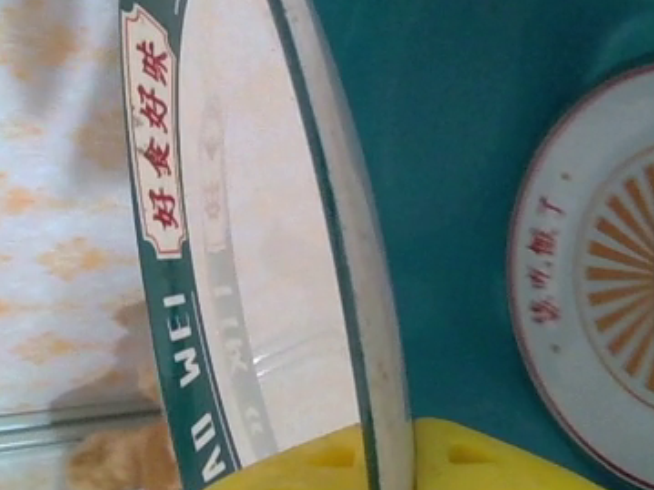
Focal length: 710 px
How far does the spot at pixel 631,210 sit from the spot at pixel 507,354? In inches, please.
4.0 in
which one closer to camera, the spot at pixel 631,210 or the spot at pixel 257,115?
the spot at pixel 257,115
Between the spot at pixel 237,33 and the spot at pixel 618,489, how far is it? In inches, please.
9.9 in
Camera-wise, the spot at pixel 618,489 or the spot at pixel 59,4, which is closer?
the spot at pixel 618,489
Let me know the depth of the spot at pixel 237,33. In inches, please.
5.5 in
Is the spot at pixel 507,354 farther from the camera than the spot at pixel 237,456? (Y/N)
Y
What's the as-the-crow-flies distance from the spot at pixel 59,4 to the spot at pixel 257,115? In inches, please.
11.5 in
